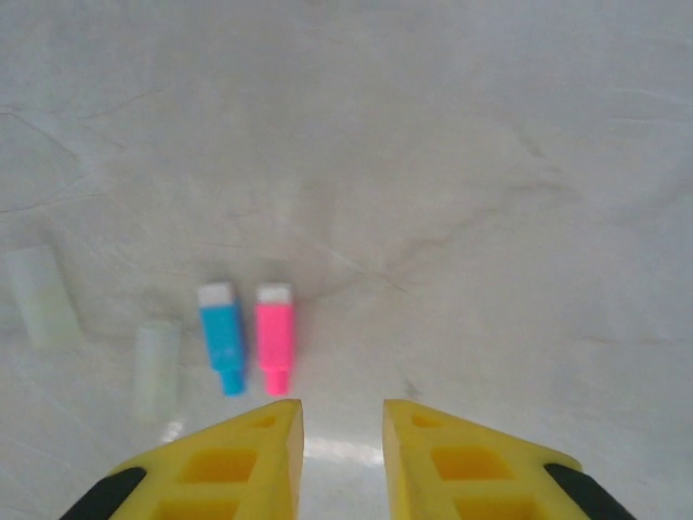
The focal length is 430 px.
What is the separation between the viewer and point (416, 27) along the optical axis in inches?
5.61

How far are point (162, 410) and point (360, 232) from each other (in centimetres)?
10.5

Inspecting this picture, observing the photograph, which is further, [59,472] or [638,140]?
[59,472]

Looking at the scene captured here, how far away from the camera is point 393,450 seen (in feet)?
0.251

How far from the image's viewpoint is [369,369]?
164 mm

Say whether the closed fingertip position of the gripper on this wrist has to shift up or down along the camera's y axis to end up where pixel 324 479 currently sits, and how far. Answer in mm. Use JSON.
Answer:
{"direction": "down", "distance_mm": 54}

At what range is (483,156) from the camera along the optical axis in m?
0.150

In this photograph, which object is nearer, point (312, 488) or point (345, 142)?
point (345, 142)

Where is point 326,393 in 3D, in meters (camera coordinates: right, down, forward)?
(-0.005, 0.052, 0.166)

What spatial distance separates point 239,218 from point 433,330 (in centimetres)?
8.3

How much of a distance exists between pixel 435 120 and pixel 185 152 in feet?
0.291

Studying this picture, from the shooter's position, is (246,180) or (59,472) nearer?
(246,180)

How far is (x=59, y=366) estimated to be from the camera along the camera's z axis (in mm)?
165

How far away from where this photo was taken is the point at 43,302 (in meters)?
0.160

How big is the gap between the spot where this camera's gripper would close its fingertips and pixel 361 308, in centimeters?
6.9

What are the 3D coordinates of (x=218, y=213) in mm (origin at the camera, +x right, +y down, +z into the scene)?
(-44, -17, 154)

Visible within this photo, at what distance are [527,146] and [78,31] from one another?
0.160m

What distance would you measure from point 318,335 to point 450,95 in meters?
0.098

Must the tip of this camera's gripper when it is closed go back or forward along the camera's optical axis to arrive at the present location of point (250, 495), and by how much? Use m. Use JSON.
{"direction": "back", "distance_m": 0.036}

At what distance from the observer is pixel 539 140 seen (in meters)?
0.149

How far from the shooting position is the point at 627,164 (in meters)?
0.150

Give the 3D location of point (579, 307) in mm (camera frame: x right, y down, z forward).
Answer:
(90, 17, 159)

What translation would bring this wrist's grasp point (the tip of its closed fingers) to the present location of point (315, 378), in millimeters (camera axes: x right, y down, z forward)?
(-10, 10, 72)

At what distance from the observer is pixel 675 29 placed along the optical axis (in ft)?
0.466

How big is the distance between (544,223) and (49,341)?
0.630 feet
